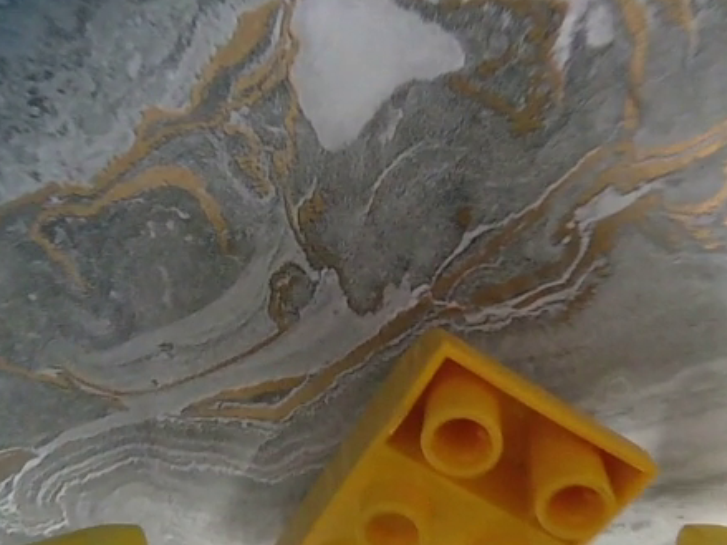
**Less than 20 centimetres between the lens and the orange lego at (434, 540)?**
yes

